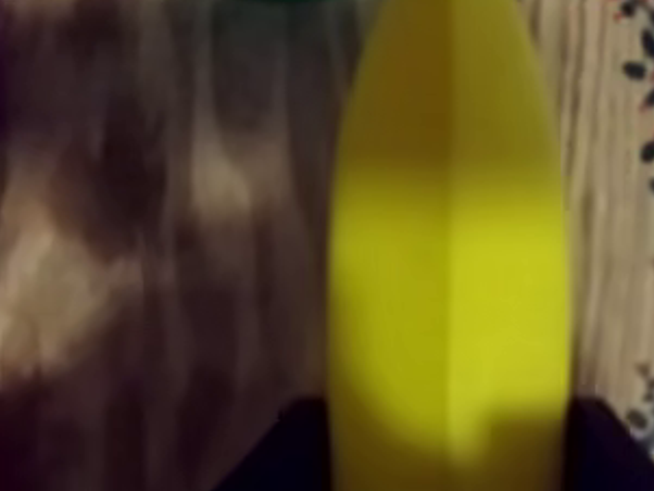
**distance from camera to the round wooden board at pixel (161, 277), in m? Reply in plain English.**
Roughly 0.193 metres.

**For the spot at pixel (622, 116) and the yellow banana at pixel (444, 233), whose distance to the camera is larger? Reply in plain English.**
The spot at pixel (622, 116) lies farther out.

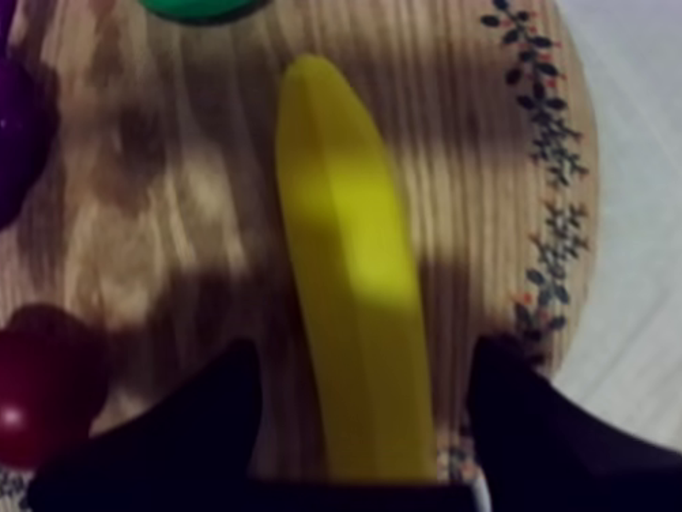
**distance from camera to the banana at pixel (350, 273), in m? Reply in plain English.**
Roughly 0.139 metres.

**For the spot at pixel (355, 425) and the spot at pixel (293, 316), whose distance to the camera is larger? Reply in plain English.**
The spot at pixel (293, 316) lies farther out.

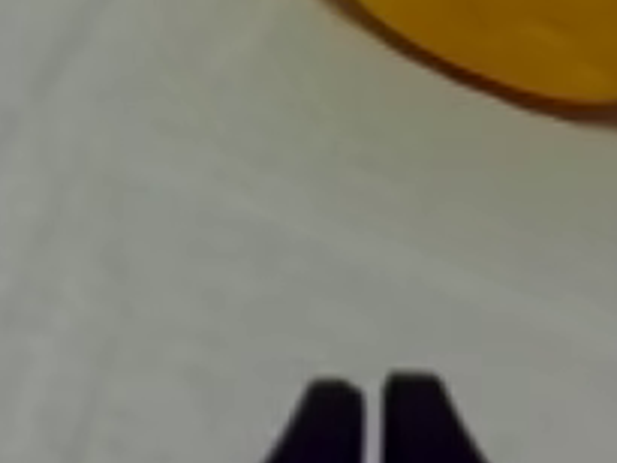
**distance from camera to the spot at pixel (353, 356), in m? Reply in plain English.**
Roughly 0.315 metres.

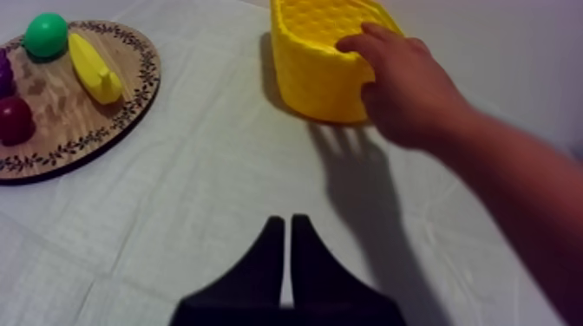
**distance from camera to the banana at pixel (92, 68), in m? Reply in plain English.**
Roughly 0.300 metres.

